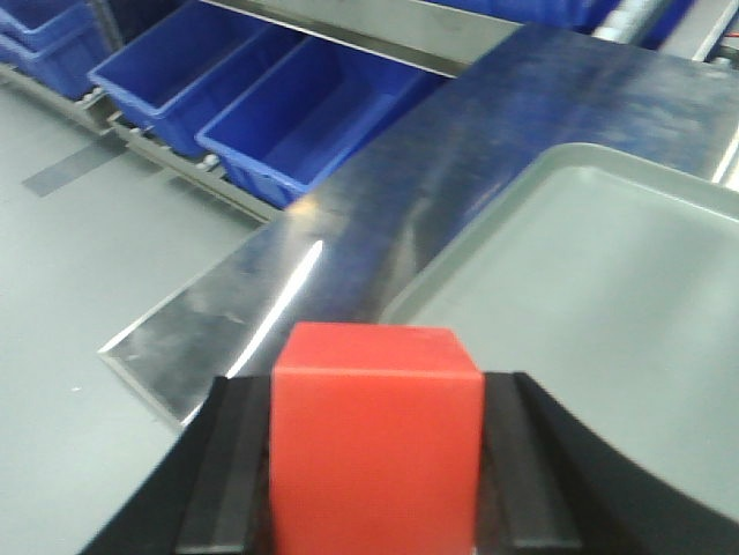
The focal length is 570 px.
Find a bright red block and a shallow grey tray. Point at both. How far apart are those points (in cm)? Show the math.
Bright red block: pixel (375, 434), depth ≈ 9.2 cm
Shallow grey tray: pixel (601, 279), depth ≈ 35.2 cm
Difference across the image ≈ 14.4 cm
Depth difference = 35.2 - 9.2 = 26.0 cm
Straight-line distance = √(difference across the image² + depth difference²) = √(14.4² + 26.0²) = 29.7 cm
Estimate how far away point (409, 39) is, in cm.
72.1
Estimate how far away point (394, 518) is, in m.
0.096
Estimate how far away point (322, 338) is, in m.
0.106
